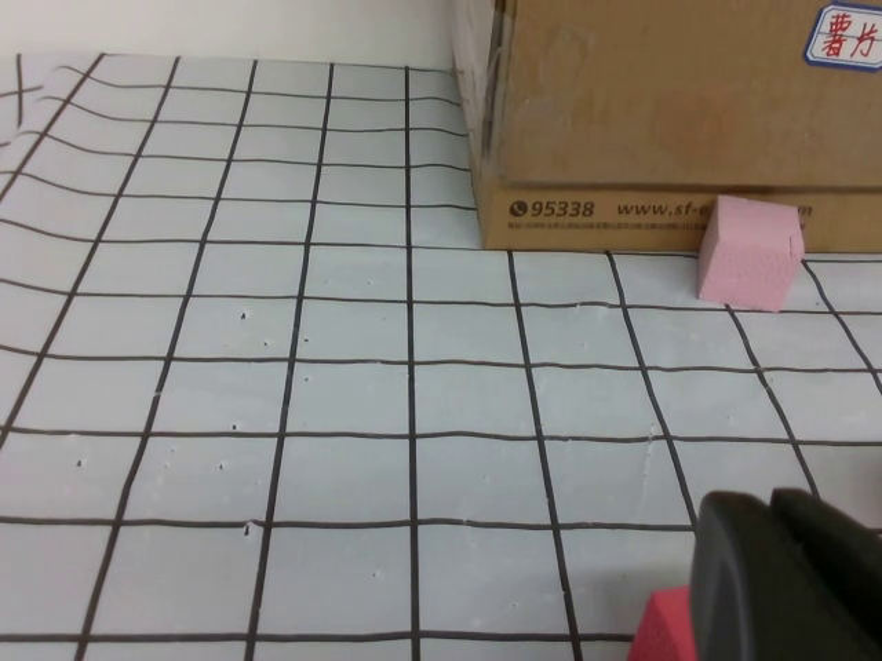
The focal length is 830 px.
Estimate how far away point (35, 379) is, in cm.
32.6
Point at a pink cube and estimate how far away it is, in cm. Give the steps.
Location: (751, 248)
Edge pixels: (743, 308), (759, 203)
Apparent size = √((759 - 743)² + (308 - 203)²) = 106 px
Real size ≈ 4.8 cm
Distance = focal length × real size / apparent size = 830 × 4.8 / 106 = 37.6 cm
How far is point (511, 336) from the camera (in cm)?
36.0
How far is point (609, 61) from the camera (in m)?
0.337
